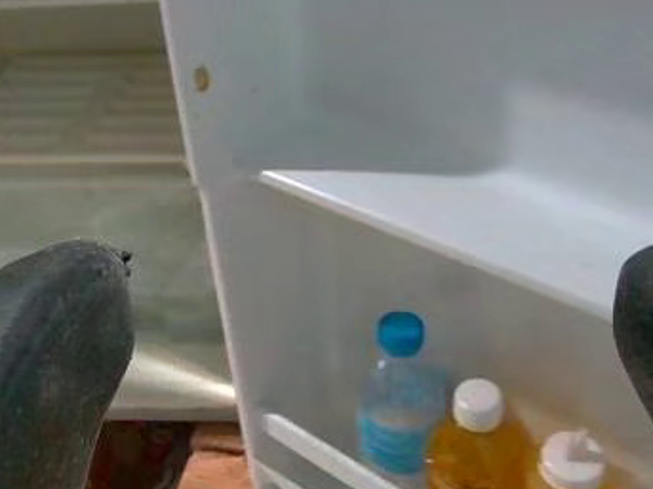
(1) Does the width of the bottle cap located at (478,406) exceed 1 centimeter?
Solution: Yes
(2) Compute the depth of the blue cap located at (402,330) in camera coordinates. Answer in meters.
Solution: Approx. 0.513 meters
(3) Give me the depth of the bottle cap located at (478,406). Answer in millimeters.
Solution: Approx. 488 millimeters
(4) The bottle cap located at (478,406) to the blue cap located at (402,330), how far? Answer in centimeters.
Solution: Approx. 6.9 centimeters
